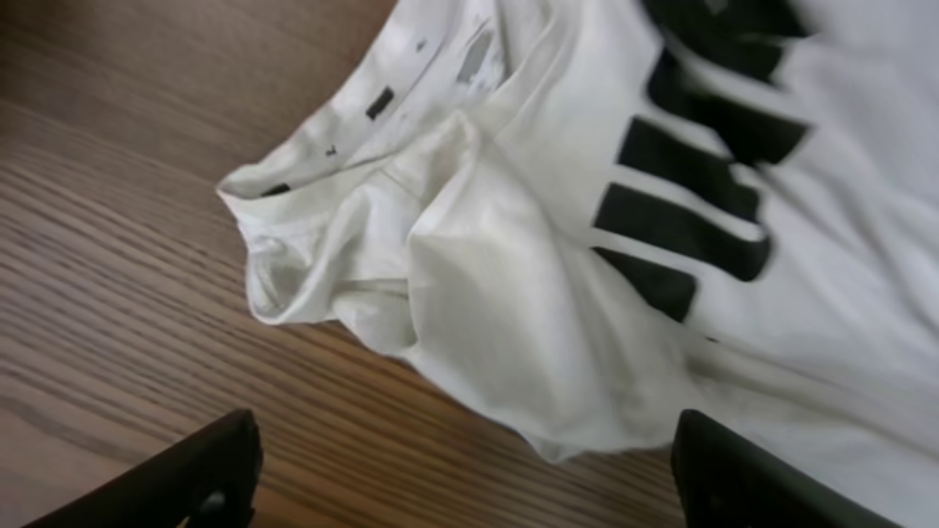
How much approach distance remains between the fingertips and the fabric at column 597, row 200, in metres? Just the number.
0.137
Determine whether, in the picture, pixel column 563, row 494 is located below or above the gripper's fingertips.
below
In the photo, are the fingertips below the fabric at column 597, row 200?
yes
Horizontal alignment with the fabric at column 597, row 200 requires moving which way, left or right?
right
